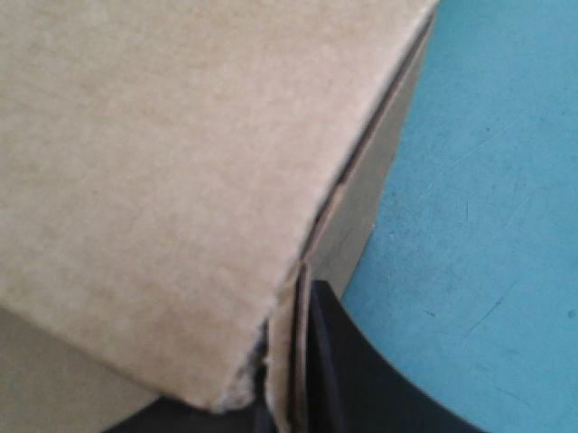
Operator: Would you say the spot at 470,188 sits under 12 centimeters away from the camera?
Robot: no
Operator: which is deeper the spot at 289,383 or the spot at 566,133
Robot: spot at 566,133
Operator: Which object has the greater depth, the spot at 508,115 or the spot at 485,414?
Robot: spot at 508,115
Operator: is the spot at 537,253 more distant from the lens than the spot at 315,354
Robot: yes
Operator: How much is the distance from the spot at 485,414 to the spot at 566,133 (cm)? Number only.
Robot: 17.3
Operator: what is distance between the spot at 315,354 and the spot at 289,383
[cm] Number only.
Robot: 0.7
